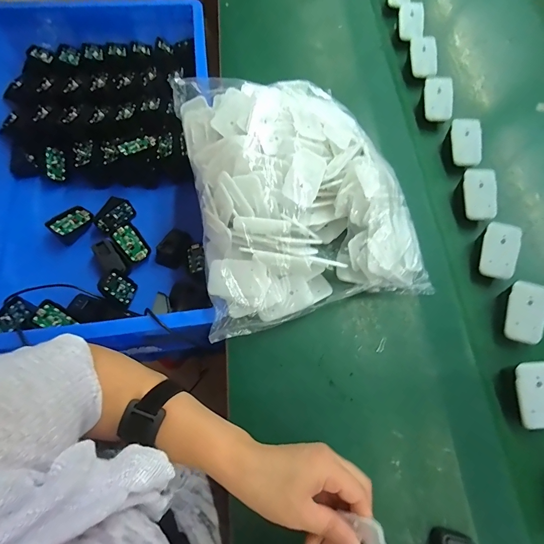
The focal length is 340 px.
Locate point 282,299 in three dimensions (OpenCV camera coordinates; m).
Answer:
(0.012, 0.033, 0.408)

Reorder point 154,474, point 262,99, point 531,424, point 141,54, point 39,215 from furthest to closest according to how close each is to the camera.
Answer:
point 141,54 → point 39,215 → point 262,99 → point 531,424 → point 154,474

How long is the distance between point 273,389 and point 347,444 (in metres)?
0.105

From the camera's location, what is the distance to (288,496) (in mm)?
263

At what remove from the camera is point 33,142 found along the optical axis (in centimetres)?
61.4

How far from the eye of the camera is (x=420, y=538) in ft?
1.142

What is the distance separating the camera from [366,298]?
43.5 cm

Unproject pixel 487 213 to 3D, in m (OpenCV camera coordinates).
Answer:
(0.300, -0.081, 0.472)

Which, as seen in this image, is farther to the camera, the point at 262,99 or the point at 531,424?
the point at 262,99

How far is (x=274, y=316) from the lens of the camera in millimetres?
411

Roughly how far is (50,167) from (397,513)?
0.741 metres

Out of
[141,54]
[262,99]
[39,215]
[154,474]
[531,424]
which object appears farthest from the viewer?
[141,54]

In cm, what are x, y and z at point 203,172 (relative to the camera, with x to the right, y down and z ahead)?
(-8.9, -13.0, 44.4)

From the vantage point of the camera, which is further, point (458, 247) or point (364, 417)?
point (458, 247)

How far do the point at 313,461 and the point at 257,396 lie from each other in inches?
5.44

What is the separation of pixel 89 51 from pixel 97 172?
0.838 feet

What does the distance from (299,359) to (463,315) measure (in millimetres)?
225

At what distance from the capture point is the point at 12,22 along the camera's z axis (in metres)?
0.595

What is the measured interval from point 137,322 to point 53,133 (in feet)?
1.370

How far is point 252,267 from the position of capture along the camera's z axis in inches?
15.90

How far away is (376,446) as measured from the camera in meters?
0.394

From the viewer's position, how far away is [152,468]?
0.800 ft

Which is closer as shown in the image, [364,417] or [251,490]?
[251,490]
